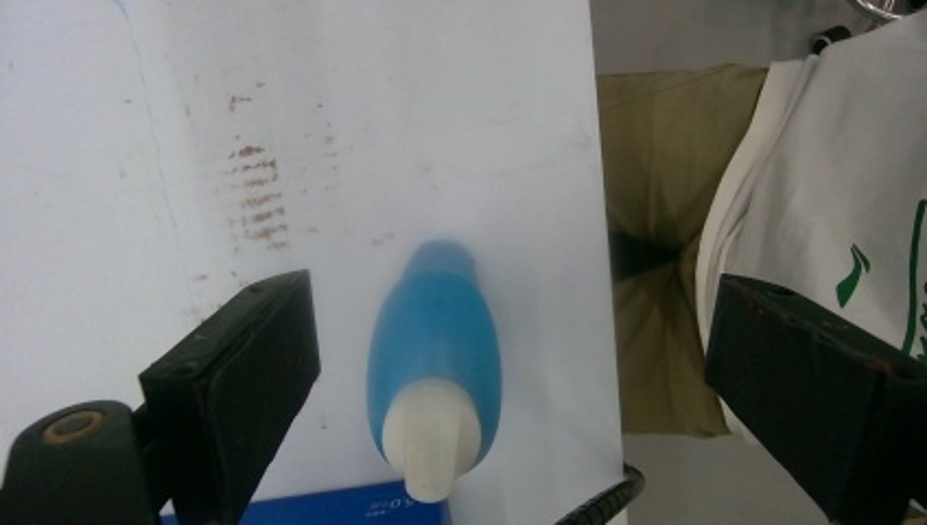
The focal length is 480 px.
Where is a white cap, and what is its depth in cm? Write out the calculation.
Location: (433, 436)
Endpoints: (383, 440), (479, 440)
Apparent size = 479 - 383 = 96 px
True size ≈ 3.1 cm
Distance from the camera = focal length × true size / apparent size = 480 × 3.1 / 96 = 15.5 cm
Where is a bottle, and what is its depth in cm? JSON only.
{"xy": [433, 366], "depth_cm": 16.4}
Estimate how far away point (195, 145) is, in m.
0.316
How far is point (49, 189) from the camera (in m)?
0.316
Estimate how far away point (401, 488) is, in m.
0.346
